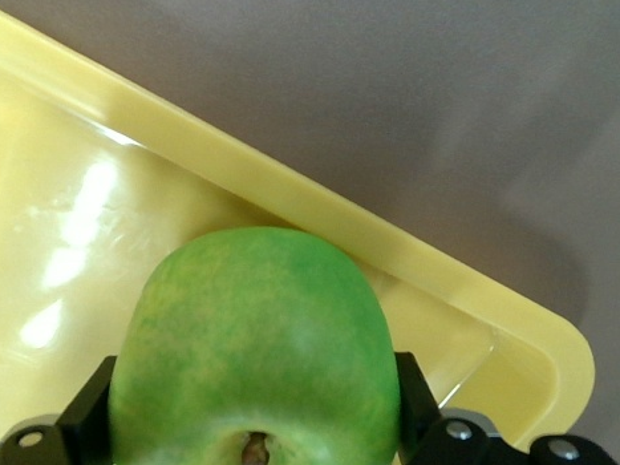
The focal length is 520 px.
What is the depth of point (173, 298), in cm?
13.1
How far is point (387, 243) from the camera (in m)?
0.151
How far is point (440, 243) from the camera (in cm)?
19.0
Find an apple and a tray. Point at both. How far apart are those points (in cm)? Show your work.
Apple: pixel (256, 387), depth ≈ 11.7 cm
Tray: pixel (32, 181), depth ≈ 16.8 cm
Offset in the image plane ≈ 9.1 cm
Depth offset = 16.8 - 11.7 = 5.1 cm
Distance = √(offset in the image plane² + depth offset²) = √(9.1² + 5.1²) = 10.4 cm
